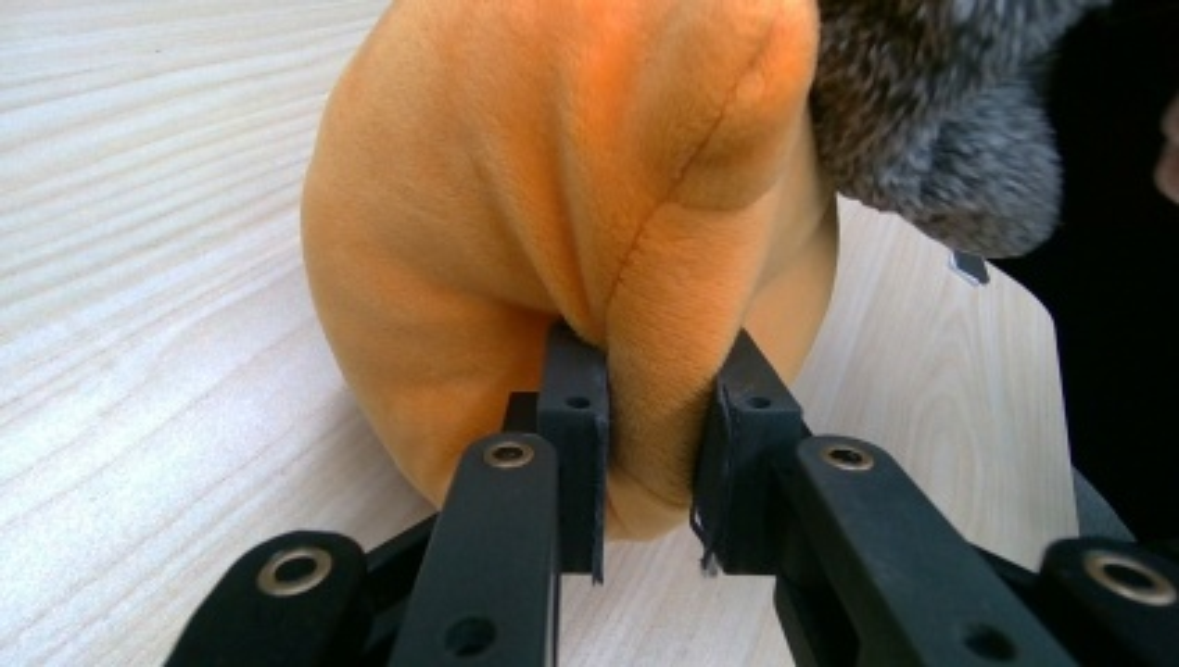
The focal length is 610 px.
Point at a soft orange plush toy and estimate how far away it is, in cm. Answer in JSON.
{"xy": [565, 173], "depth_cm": 7.6}
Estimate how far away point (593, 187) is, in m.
0.075
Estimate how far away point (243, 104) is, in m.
0.215
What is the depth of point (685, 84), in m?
0.067
